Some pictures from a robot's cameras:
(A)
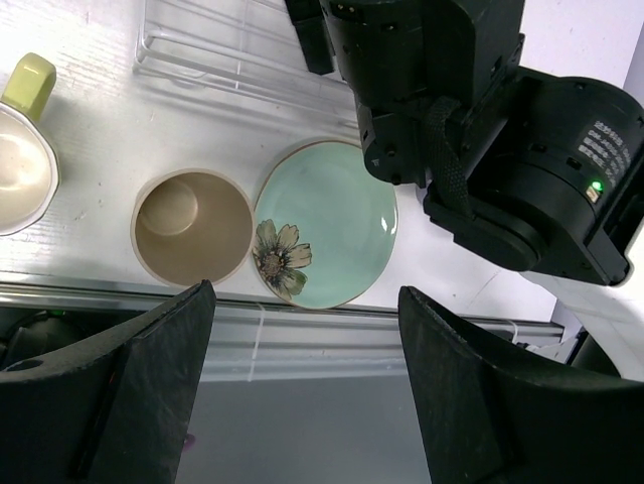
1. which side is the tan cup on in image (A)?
left
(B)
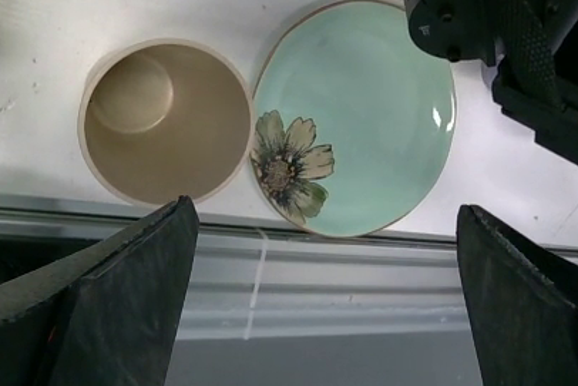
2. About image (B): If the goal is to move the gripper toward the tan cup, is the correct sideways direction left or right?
left
